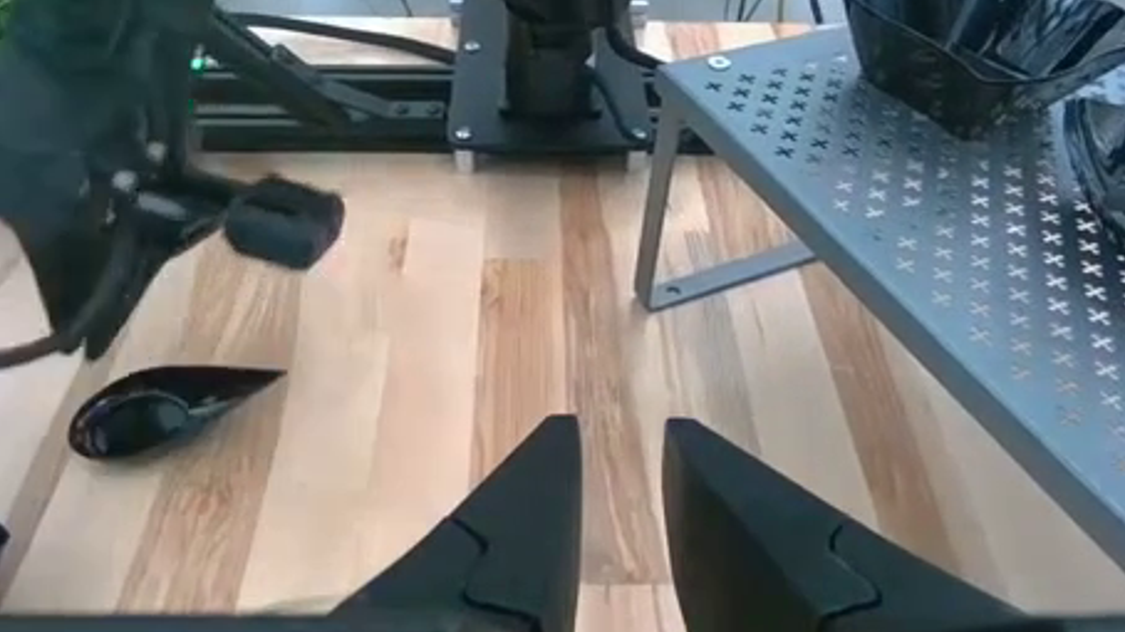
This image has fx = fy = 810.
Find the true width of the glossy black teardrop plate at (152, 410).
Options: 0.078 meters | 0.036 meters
0.036 meters
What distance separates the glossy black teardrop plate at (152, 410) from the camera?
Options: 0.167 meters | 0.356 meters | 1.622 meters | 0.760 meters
0.356 meters
